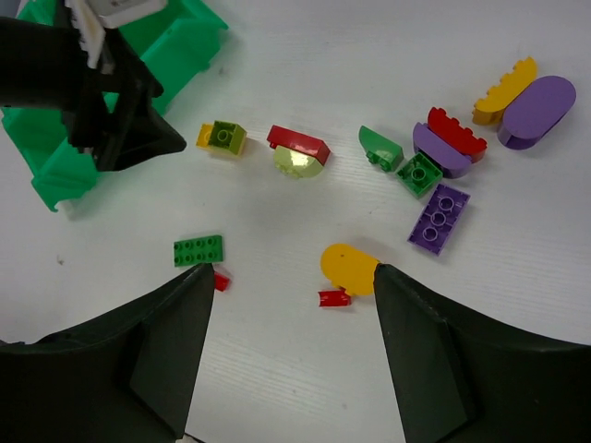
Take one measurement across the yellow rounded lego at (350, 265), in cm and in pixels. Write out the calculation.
Actual span ≈ 4.0 cm
Edges: (340, 287), (359, 250)
Span in pixels = √((359 − 340)² + (287 − 250)²) = 42 px
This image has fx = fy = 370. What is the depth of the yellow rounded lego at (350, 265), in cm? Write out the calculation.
Depth = focal length × actual span ÷ span in pixels = 370 × 4.0 ÷ 42 = 35.2 cm
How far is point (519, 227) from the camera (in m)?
0.33
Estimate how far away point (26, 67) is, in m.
0.23
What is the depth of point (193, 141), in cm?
47.6
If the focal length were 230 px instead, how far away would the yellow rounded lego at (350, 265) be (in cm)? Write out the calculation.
Depth = focal length × actual span ÷ span in pixels = 230 × 4.0 ÷ 42 = 21.9 cm
